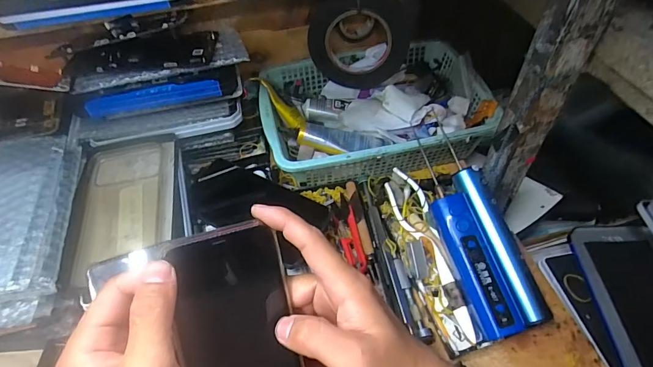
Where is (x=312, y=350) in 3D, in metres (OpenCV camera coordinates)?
(-0.009, 0.100, 0.225)

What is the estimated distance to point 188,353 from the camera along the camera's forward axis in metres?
0.239

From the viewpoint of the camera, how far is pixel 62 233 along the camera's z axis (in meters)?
0.342

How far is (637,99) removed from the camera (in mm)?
248

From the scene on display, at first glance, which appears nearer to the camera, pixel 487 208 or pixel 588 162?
pixel 487 208

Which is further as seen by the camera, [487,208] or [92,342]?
[487,208]

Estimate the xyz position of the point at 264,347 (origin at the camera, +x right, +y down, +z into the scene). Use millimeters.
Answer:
(-42, 111, 256)

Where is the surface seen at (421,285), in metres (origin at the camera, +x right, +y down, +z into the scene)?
(0.094, 0.101, 0.374)

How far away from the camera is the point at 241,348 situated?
0.822 ft

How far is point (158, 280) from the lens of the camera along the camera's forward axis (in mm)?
221

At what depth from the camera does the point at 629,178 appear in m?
0.542

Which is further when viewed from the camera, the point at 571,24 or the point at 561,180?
the point at 561,180

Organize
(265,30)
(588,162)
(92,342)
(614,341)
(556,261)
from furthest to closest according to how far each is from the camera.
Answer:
1. (588,162)
2. (265,30)
3. (556,261)
4. (614,341)
5. (92,342)

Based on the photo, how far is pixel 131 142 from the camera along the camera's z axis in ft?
1.429

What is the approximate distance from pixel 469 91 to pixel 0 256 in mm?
500

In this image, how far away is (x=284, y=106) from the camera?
0.458 meters

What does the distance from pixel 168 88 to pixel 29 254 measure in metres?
0.203

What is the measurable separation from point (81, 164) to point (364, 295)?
1.096 ft

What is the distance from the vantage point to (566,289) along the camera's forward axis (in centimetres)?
38.6

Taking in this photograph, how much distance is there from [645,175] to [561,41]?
393 mm

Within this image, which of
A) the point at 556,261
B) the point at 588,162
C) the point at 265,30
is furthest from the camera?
the point at 588,162

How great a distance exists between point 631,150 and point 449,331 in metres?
0.419

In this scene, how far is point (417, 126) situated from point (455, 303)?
21.6 centimetres
